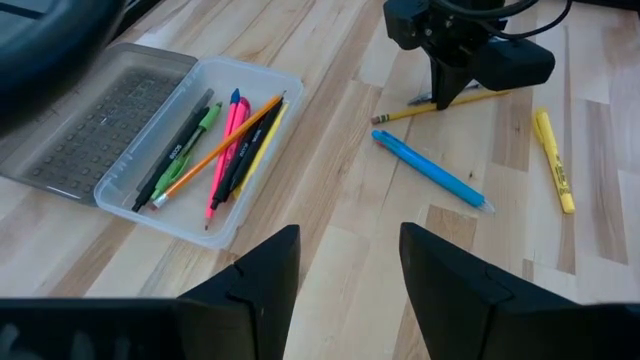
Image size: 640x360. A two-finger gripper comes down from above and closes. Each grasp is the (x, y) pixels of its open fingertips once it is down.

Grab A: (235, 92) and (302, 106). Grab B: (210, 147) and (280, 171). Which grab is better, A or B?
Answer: B

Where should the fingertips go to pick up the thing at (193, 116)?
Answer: [[209, 146], [282, 166]]

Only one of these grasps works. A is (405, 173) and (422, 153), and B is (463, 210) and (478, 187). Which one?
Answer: A

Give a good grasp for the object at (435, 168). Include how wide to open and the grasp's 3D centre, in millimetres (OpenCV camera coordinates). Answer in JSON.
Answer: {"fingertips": [[413, 179], [432, 159]], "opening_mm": 35, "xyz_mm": [107, -15, 343]}

